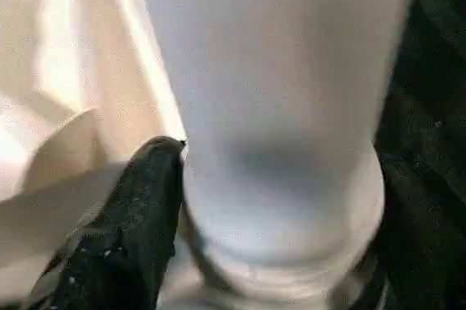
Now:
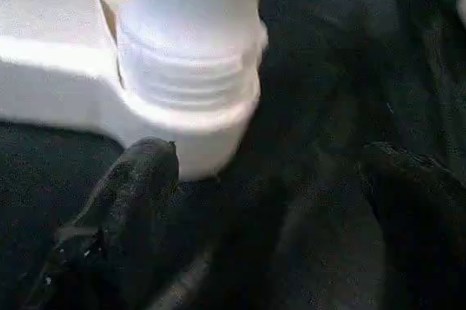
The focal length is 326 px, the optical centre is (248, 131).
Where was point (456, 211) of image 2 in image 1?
on the gripper
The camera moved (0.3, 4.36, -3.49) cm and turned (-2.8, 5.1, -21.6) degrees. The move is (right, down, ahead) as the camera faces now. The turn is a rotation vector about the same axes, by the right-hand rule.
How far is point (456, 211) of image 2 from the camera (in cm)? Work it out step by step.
Match in image 1: it moves with the camera, so can't triangulate
Depth by eye ≈ 7.0 cm
